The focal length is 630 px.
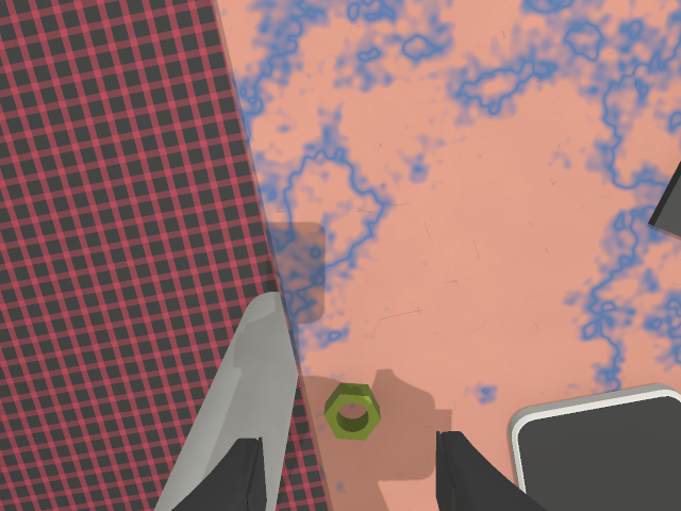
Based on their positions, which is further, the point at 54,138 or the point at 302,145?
the point at 54,138

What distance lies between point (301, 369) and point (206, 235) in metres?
0.64

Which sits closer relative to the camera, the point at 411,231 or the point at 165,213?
the point at 411,231

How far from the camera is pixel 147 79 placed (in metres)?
0.81

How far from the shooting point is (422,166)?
0.23 m

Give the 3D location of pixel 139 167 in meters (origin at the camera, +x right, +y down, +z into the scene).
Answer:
(-0.266, -0.116, 0.836)

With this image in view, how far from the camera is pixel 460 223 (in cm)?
23.5

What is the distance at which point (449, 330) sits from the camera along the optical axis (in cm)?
24.6

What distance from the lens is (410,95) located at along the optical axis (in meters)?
0.22

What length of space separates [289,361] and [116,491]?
0.46 m

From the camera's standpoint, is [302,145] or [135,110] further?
[135,110]

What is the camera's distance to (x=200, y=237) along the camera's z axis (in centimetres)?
86.0

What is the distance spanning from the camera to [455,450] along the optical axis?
0.13 meters

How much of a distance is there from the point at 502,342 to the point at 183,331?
71.3cm

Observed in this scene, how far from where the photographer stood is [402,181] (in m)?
0.23

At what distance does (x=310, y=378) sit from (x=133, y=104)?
665 millimetres

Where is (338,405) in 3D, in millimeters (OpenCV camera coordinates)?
(-1, 58, 244)
